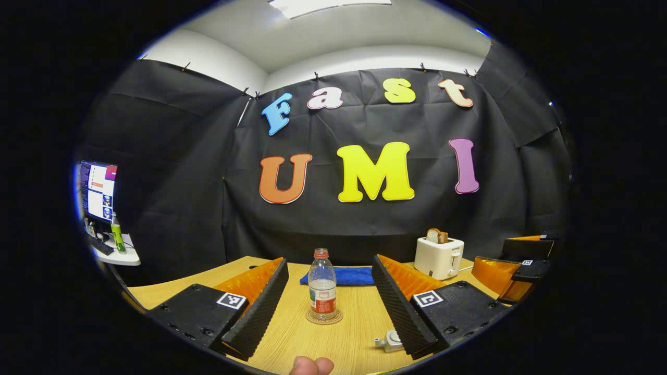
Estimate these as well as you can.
> I'm wondering how far the spot at (230, 136) is from the folded blue towel at (346, 275). (Unit: cm) Don't use digits.
One hundred twelve centimetres.
> What's the spatial distance between the white toaster at (439, 258) and the spot at (250, 220), in cm? Don't use digits.
Eighty-five centimetres.
> Report the point-to-point distance between the spot at (297, 70) and the spot at (346, 253). (Unit: cm) Don't use digits.
One hundred eighty-seven centimetres.
> What's the z-distance of the spot at (424, 115) from the camera, in cm? Don't use digits.
Sixty-nine centimetres.
